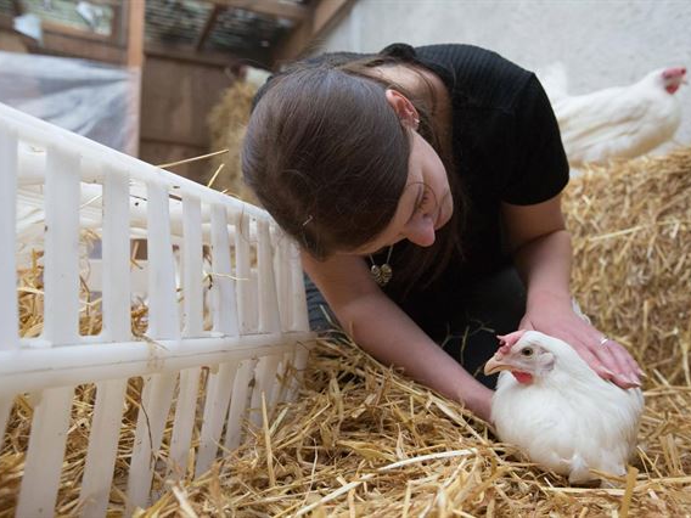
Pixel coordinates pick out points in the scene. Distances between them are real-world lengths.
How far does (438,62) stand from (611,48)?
64.4 inches

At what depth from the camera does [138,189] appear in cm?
97

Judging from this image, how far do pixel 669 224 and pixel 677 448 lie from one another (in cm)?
89

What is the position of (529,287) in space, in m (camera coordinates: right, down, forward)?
(0.36, 0.06, 1.28)

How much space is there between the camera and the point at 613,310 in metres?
1.82

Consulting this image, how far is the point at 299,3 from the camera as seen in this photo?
374cm

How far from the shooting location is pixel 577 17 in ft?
8.28

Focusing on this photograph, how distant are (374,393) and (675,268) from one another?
1.07m

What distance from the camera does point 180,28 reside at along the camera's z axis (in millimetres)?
4270

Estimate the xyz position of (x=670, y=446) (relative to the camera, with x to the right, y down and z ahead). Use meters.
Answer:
(0.50, 0.29, 1.02)

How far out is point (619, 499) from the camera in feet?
2.58

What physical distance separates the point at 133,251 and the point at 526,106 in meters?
0.80

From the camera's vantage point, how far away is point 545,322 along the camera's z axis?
114cm

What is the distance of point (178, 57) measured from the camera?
4.42m

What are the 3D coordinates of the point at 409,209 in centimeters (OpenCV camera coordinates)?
(9, -7, 89)

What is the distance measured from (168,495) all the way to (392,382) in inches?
18.6

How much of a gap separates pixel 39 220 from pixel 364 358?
23.5 inches

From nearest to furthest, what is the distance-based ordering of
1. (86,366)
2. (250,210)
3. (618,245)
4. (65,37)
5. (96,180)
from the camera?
(86,366) → (96,180) → (250,210) → (618,245) → (65,37)

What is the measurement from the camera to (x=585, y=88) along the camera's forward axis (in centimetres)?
267

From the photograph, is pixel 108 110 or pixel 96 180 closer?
pixel 96 180

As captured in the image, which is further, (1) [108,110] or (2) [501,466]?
(1) [108,110]

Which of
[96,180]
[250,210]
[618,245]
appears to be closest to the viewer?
[96,180]

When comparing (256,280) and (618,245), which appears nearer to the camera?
(256,280)
